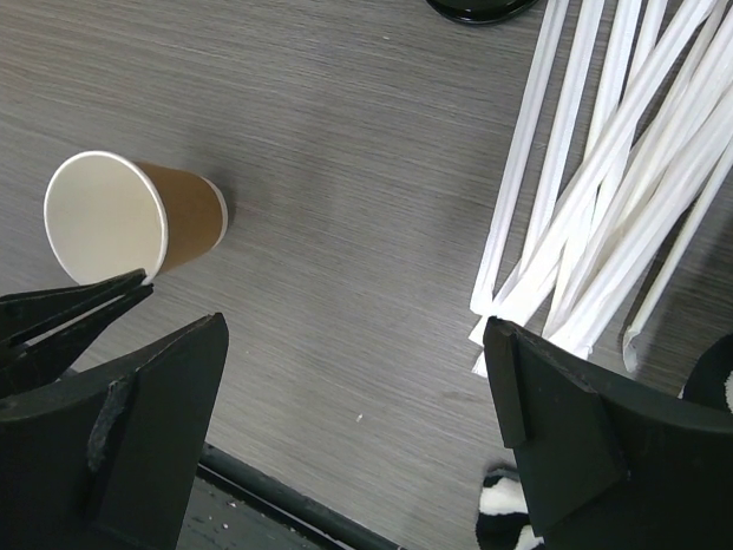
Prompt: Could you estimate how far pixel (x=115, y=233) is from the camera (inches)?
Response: It's about 11.5 inches away.

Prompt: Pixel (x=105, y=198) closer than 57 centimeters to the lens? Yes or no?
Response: yes

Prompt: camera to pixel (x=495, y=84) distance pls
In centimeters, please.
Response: Approximately 29.1 centimeters.

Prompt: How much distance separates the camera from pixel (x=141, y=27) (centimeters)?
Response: The depth is 37.0 centimeters.

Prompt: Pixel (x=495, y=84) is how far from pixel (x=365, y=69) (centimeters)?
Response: It's about 8.9 centimeters.

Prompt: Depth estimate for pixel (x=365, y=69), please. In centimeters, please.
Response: 31.7 centimeters from the camera.

